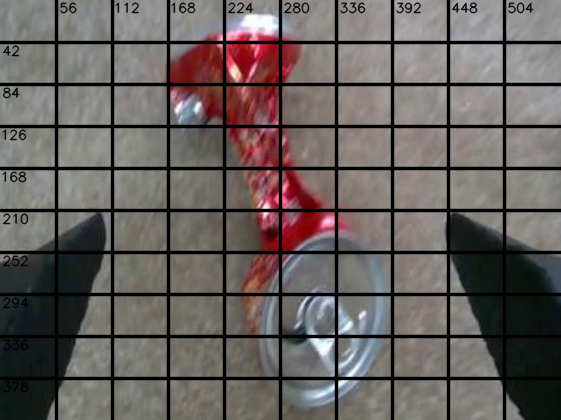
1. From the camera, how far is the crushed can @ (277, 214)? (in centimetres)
Looks like 15cm.
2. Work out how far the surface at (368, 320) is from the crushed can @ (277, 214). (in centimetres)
Somewhere around 4cm.
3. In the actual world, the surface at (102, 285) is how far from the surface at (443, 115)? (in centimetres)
roughly 17cm
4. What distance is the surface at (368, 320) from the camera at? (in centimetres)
Depth: 15cm.
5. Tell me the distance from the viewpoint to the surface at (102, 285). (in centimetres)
Its depth is about 16cm.
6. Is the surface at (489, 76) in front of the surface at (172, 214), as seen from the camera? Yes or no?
No
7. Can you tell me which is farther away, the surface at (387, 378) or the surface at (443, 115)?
I think the surface at (443, 115).
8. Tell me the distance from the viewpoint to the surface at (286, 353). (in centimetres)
Roughly 15cm from the viewpoint.
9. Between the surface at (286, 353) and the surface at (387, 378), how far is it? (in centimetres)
5cm or so.
